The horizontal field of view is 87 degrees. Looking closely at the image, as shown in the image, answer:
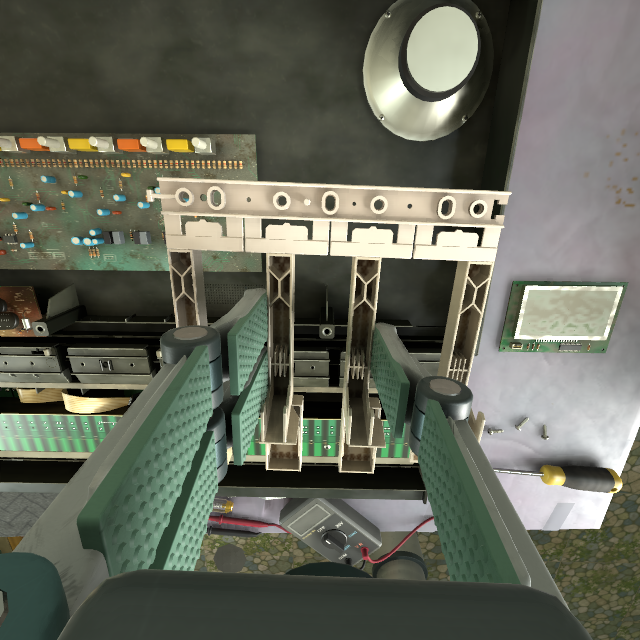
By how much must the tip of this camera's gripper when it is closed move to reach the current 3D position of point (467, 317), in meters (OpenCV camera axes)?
(0.084, -0.022, 0.017)

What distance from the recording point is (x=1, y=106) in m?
0.25

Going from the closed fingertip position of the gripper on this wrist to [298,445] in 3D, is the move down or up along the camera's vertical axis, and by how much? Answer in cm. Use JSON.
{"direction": "down", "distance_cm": 5.8}

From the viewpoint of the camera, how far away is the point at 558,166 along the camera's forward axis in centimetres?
29.5

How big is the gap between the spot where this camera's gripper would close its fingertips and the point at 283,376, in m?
0.04

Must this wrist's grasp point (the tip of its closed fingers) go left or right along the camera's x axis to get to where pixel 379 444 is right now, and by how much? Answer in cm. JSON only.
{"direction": "right", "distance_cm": 3.1}

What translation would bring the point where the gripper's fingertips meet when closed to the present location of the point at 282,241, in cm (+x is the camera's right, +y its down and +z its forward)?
(-1.8, -5.9, -0.8)

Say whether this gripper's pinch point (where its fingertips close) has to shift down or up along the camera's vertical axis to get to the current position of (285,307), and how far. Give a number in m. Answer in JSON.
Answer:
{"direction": "up", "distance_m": 0.027}

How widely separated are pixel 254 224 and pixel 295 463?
15.2 cm

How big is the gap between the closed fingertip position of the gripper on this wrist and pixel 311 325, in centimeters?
11.9

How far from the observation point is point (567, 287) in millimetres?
321

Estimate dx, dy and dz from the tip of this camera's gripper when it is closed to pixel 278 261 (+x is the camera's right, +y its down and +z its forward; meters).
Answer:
(-0.022, -0.052, 0.006)

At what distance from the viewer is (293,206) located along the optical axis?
16.2cm

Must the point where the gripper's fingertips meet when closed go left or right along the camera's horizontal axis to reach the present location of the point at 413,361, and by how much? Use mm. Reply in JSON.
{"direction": "right", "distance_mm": 41}

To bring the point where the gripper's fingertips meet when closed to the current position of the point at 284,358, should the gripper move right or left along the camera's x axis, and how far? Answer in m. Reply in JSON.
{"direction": "left", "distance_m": 0.020}

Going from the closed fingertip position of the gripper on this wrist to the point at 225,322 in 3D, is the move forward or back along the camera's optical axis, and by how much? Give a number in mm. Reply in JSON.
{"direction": "back", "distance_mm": 41}

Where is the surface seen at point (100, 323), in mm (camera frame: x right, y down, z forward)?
(-203, 3, 312)

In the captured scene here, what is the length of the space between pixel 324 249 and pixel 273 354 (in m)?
0.07

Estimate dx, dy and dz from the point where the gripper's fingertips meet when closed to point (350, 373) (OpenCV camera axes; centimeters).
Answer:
(1.9, 1.2, 2.9)
